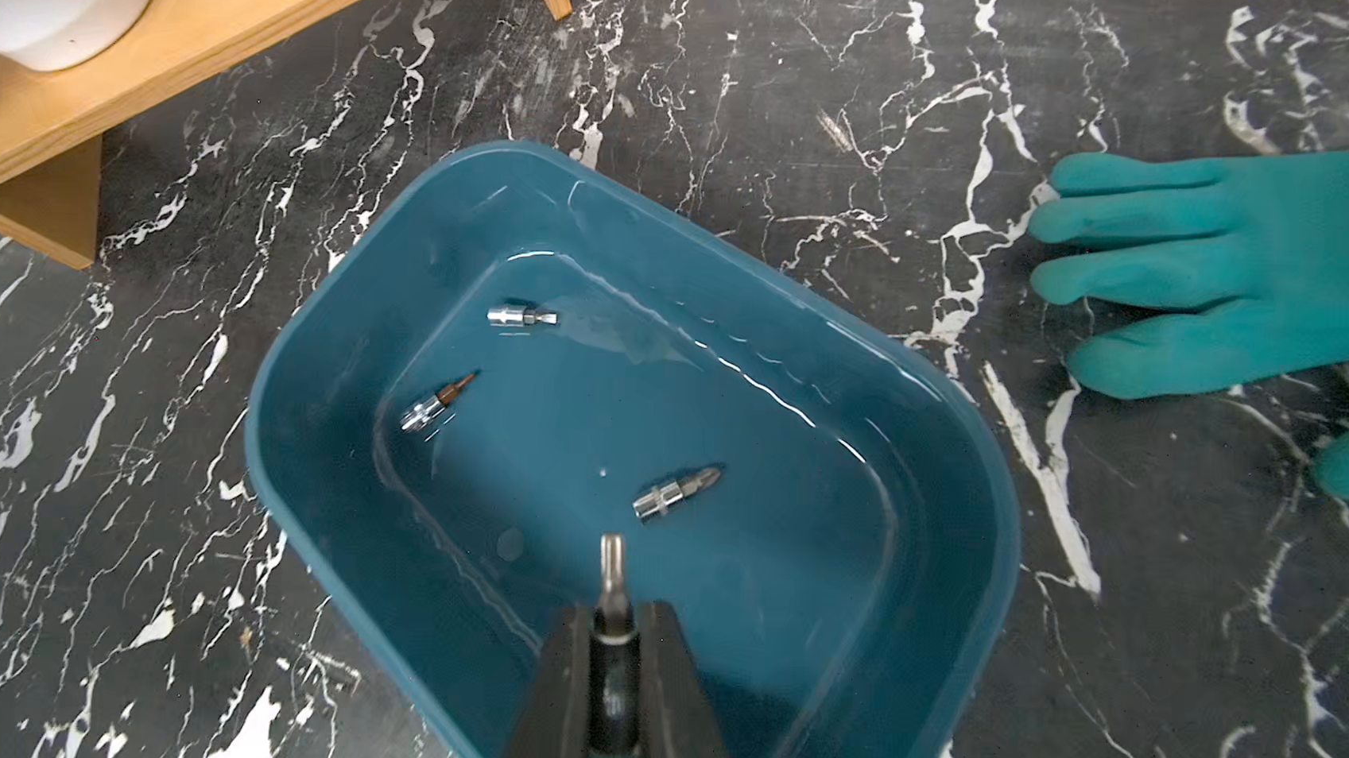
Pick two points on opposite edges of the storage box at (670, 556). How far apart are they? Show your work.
Actual span ≈ 25.0 cm
Edge pixels: (282, 333), (958, 721)
Apparent span = √((958 − 282)² + (721 − 333)²) = 779 px
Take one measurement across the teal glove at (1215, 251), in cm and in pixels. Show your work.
Actual span ≈ 9.0 cm
Edge pixels: (1214, 159), (1217, 389)
Apparent span = √((1217 − 1214)² + (389 − 159)²) = 230 px
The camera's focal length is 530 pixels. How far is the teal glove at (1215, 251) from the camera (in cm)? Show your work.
Depth = focal length × actual span / apparent span = 530 × 9.0 / 230 = 20.7 cm
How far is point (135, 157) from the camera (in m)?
0.396
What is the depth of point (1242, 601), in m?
0.176
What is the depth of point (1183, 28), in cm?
25.9
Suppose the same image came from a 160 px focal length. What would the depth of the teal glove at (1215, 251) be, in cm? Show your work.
Depth = focal length × actual span / apparent span = 160 × 9.0 / 230 = 6.3 cm
